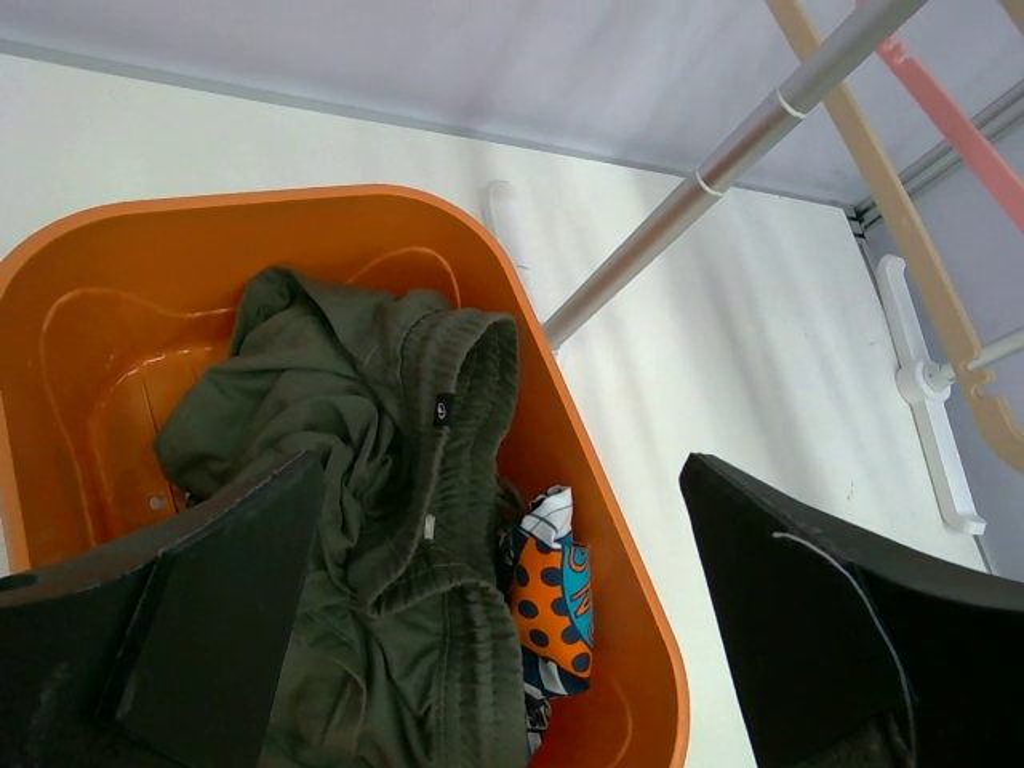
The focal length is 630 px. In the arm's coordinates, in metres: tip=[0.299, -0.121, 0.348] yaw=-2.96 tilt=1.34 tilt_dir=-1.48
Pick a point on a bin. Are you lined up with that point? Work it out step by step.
Bin: pixel (119, 296)
Where the gripper would land, going straight down: (365, 587)
Gap right in the picture ≈ -0.155 m
Gap up in the picture ≈ 0.158 m
Picture right, in the arm's axes = (cos(yaw), sin(yaw)) = (cos(-2.96), sin(-2.96)) = (-0.984, -0.181)
Picture up, in the arm's axes = (-sin(yaw), cos(yaw)) = (0.181, -0.984)
Move = gap right × picture right + gap up × picture up = -0.155 × (-0.984, -0.181) + 0.158 × (0.181, -0.984) = (0.181, -0.127) m
Goal = tip + move = (0.299, -0.121) + (0.181, -0.127) = (0.480, -0.248) m
Length of the move = √(0.181² + (-0.127)²) = 0.221 m
Lined up (within 0.02 m)? 0.221 ≥ 0.02, so no
